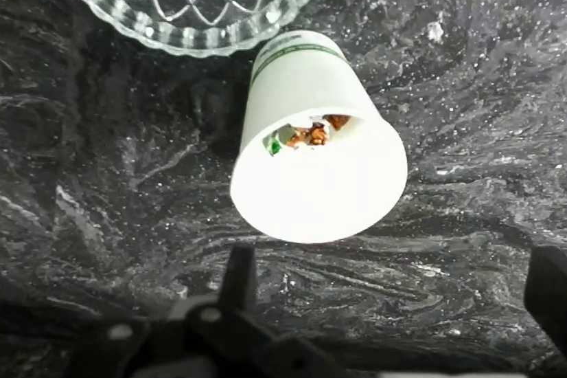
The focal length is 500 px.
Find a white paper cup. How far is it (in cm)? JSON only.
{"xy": [314, 194], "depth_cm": 30.0}
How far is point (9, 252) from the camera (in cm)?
42.0
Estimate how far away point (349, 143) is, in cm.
31.1
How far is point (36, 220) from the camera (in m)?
0.399
